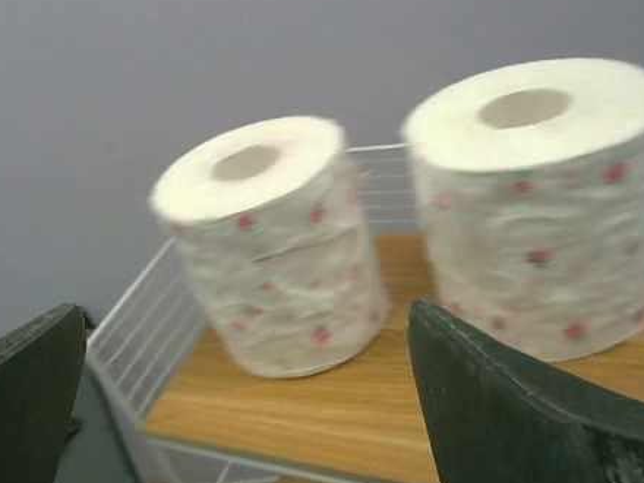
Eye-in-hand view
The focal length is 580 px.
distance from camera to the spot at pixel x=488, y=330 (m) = 0.294
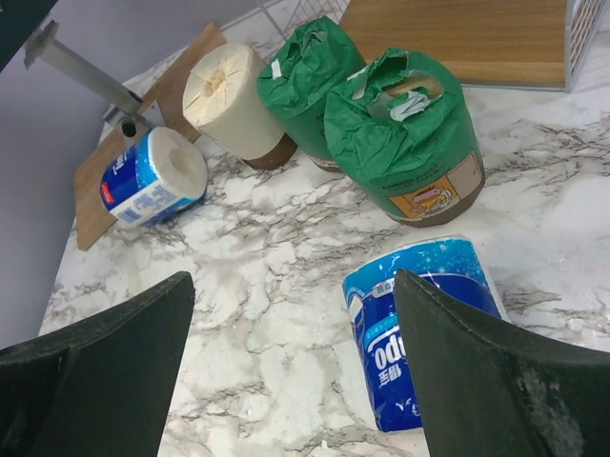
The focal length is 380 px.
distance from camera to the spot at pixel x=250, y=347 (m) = 0.420
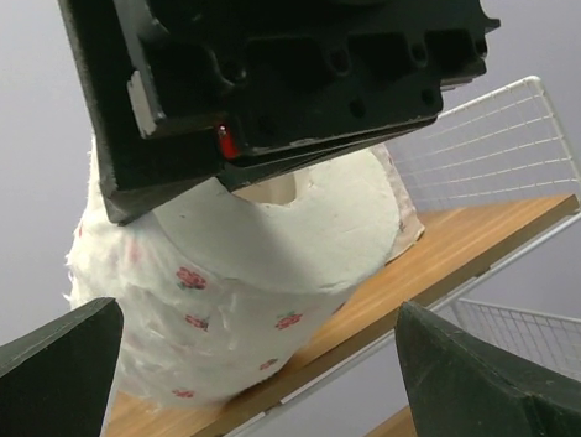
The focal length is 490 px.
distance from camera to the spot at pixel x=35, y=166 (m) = 0.465
